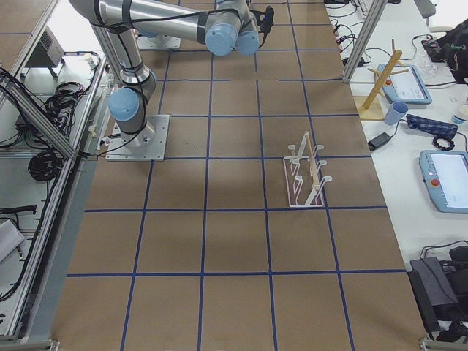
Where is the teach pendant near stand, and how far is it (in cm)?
(409, 87), 146.2 cm
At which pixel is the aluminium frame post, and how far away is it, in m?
(374, 14), 1.102 m
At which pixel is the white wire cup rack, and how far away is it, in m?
(305, 182), 1.112 m
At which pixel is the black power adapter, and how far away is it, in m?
(380, 140), 1.291 m
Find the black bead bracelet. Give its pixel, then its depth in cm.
(435, 142), 130.5 cm
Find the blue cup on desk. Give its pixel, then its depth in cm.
(398, 109), 130.7 cm
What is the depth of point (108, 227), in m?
1.028
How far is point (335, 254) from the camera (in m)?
0.974
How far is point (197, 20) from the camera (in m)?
0.680
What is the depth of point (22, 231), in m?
1.679
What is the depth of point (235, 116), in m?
1.294
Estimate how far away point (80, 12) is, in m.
0.709
